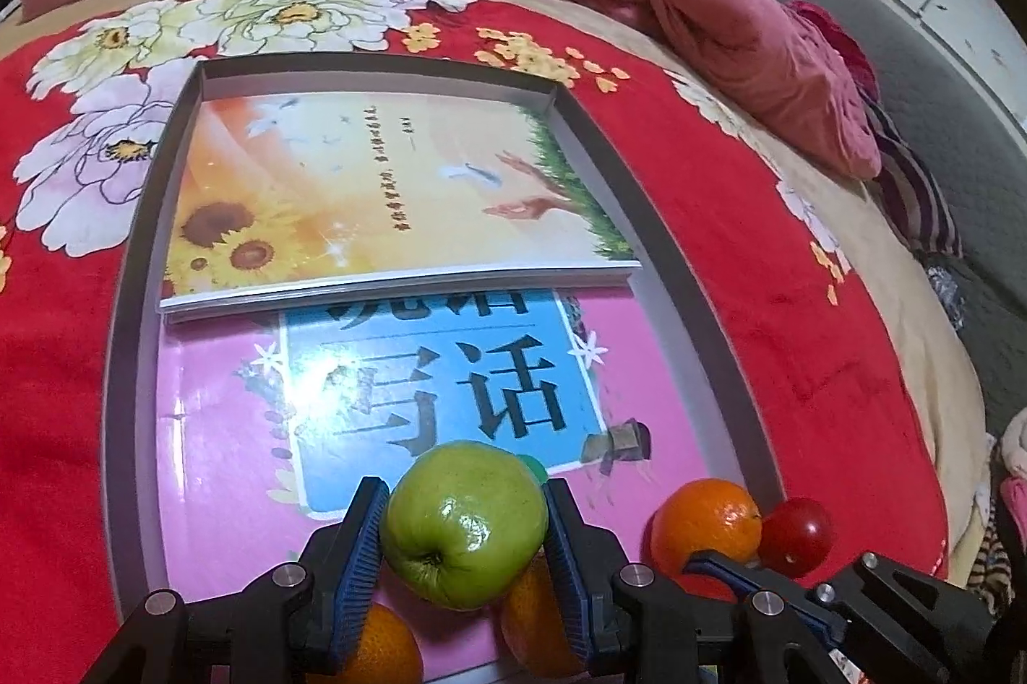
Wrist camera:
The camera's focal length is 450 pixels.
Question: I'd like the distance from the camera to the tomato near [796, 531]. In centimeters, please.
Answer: approx. 11.6 centimeters

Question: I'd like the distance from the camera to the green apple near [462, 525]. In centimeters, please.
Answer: approx. 8.9 centimeters

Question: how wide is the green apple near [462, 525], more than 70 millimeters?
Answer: no

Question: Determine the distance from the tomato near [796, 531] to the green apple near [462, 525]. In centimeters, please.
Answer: approx. 11.9 centimeters

